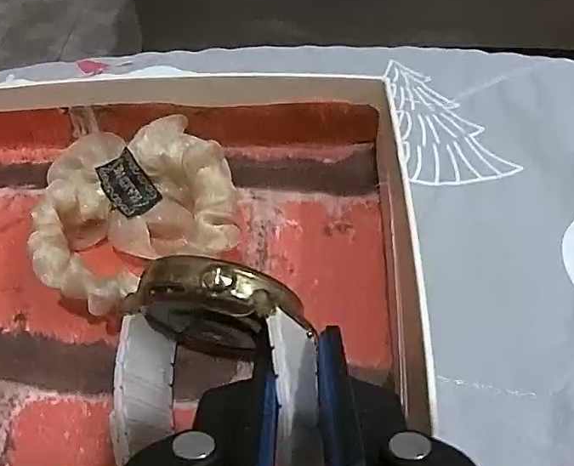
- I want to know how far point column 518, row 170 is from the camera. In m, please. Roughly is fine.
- 0.19 m
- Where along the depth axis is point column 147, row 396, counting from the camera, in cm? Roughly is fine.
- 13 cm
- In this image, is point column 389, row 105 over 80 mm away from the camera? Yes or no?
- yes
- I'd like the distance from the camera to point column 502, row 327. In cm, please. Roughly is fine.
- 15 cm
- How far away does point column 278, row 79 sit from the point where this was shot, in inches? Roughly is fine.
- 7 in
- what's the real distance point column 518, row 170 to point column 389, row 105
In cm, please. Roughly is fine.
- 6 cm
